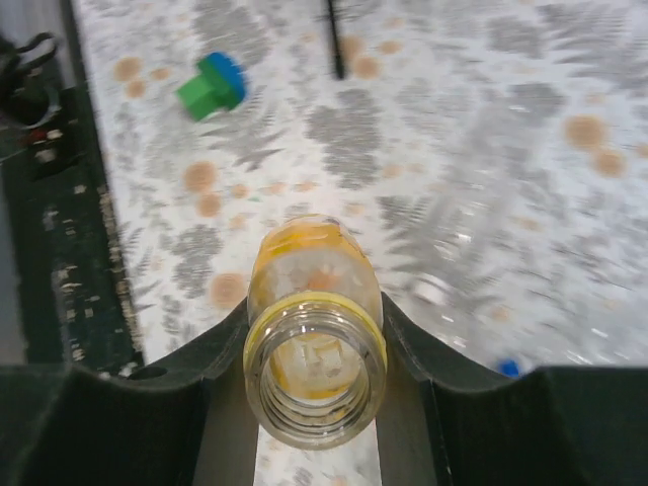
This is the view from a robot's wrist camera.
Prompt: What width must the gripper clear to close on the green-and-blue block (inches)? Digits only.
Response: 3.2

